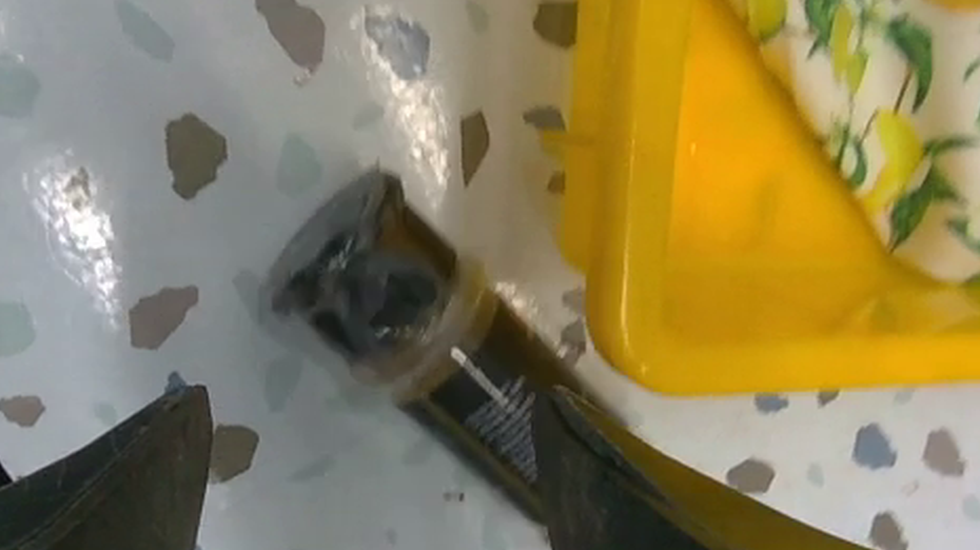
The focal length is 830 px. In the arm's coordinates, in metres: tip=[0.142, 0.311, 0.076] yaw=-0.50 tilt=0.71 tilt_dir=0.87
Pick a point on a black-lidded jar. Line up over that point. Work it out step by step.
Black-lidded jar: at (407, 310)
Where the gripper would land: (342, 358)
Error right in the image ≈ 0.013 m
Error up in the image ≈ 0.011 m
Image right, in the arm's axes = (cos(yaw), sin(yaw)) = (cos(-0.50), sin(-0.50)) = (0.878, -0.479)
Image up, in the arm's axes = (-sin(yaw), cos(yaw)) = (0.479, 0.878)
Move = error right · image right + error up · image up = 0.013 · (0.878, -0.479) + 0.011 · (0.479, 0.878) = (0.017, 0.003) m
Goal = tip + move = (0.142, 0.311) + (0.017, 0.003) = (0.159, 0.314) m
Distance to move = √(0.017² + 0.003²) = 0.017 m
Lined up before moving (within 0.02 m)? 0.017 < 0.02, so yes
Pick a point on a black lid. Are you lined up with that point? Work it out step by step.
Black lid: at (365, 270)
Where the gripper would land: (342, 358)
Error right in the image ≈ 0.004 m
Error up in the image ≈ 0.019 m
Image right, in the arm's axes = (cos(yaw), sin(yaw)) = (cos(-0.50), sin(-0.50)) = (0.878, -0.479)
Image up, in the arm's axes = (-sin(yaw), cos(yaw)) = (0.479, 0.878)
Move = error right · image right + error up · image up = 0.004 · (0.878, -0.479) + 0.019 · (0.479, 0.878) = (0.013, 0.015) m
Goal = tip + move = (0.142, 0.311) + (0.013, 0.015) = (0.155, 0.326) m
Distance to move = √(0.013² + 0.015²) = 0.01985 m
Lined up (within 0.02 m)? 0.01985 < 0.02, so yes
